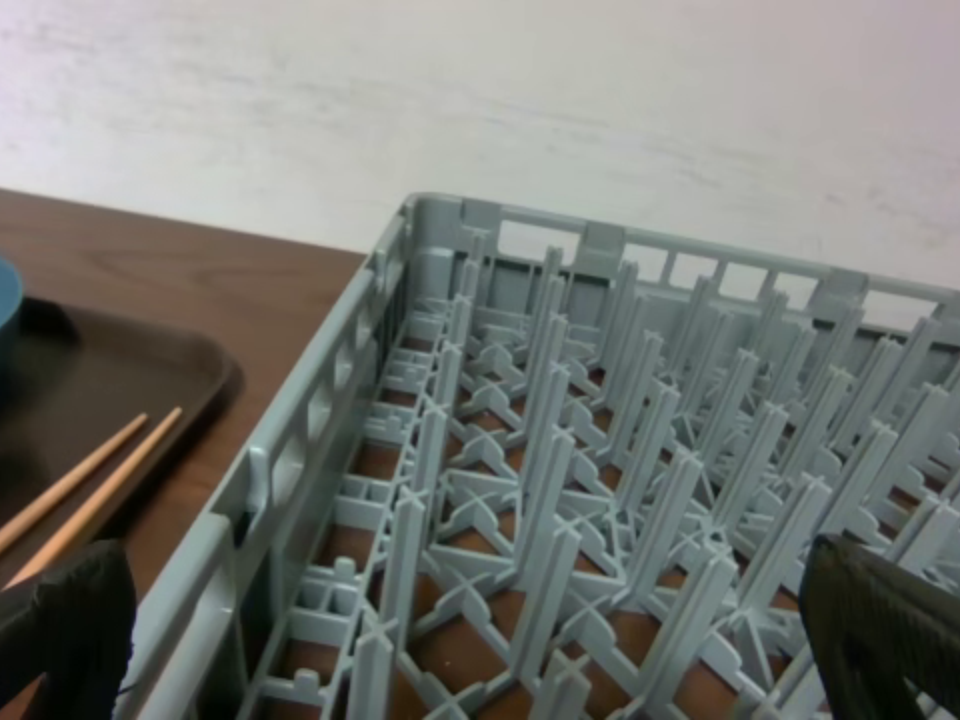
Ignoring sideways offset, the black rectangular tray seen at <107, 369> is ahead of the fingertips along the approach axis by 29 cm.
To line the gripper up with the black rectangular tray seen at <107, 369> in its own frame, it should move 23 cm left and 10 cm down.
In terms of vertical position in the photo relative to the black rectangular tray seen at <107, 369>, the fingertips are further down.
